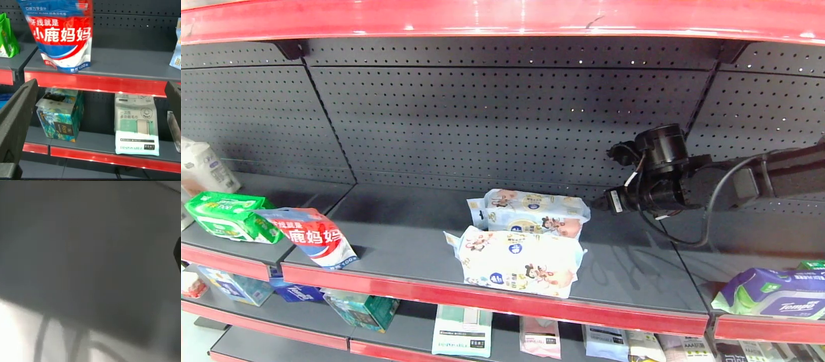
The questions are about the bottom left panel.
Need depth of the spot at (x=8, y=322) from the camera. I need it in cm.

21.2

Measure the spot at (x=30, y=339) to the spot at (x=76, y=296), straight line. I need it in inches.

2.1

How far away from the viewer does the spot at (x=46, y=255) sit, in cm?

22.3

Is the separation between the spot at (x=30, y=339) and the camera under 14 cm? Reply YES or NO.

NO.

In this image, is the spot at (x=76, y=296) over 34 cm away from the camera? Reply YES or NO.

NO.

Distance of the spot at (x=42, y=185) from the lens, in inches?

8.9

